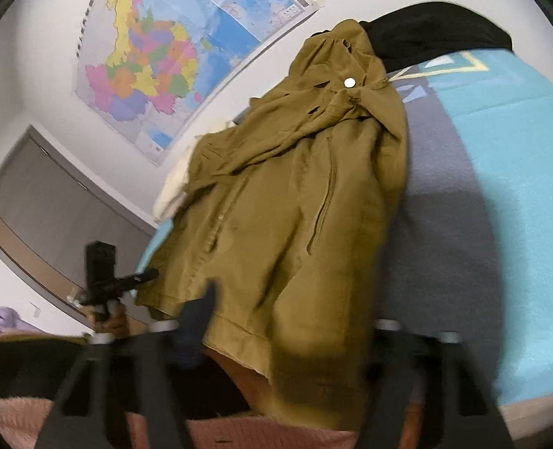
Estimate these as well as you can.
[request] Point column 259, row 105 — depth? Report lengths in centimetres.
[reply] 38.2 centimetres.
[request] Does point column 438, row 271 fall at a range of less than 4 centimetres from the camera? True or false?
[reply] False.
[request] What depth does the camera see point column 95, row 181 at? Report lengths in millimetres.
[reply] 1221 millimetres.
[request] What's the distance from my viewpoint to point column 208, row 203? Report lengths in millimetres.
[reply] 364 millimetres.
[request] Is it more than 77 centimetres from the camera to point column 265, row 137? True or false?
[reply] False.
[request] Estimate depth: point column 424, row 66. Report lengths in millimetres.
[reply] 190 millimetres.
